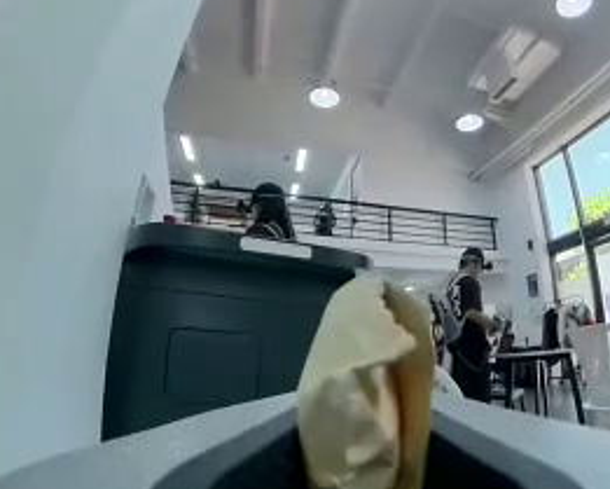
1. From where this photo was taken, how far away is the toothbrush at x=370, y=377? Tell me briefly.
Its depth is about 0.07 m.
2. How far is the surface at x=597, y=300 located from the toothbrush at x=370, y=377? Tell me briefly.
Estimated: 6.31 m.
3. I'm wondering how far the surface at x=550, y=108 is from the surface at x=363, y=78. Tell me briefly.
Roughly 3.24 m.
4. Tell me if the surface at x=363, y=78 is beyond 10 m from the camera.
no
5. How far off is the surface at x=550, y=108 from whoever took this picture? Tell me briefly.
4.62 m or so.
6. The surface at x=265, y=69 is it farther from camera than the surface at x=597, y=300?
yes
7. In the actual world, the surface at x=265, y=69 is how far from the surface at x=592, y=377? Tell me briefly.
It's about 6.26 m.
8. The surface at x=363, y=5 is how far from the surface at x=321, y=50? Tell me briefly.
Best guess: 1.14 m.
